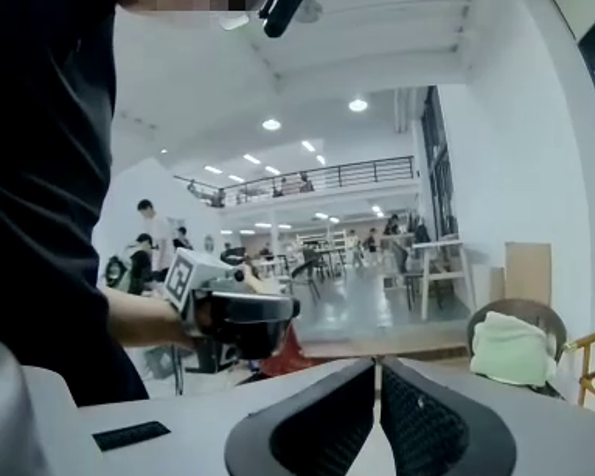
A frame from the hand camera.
[request] Report the point-to-point distance between pixel (536, 153) and pixel (535, 279). Report lengths in m.
[reply] 0.803 m
[request] Which has the larger distance to the camera, pixel (474, 38) or the green cushion?
[reply] pixel (474, 38)
[request] Which is closer: pixel (476, 84), pixel (496, 313)?
[reply] pixel (496, 313)
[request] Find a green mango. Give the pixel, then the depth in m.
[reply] not in view
